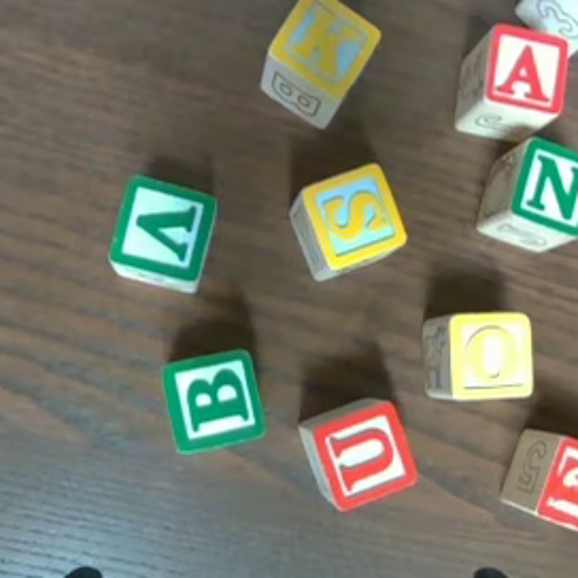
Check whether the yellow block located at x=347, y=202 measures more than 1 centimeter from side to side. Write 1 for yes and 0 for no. 1
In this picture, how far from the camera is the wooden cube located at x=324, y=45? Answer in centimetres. 23.5
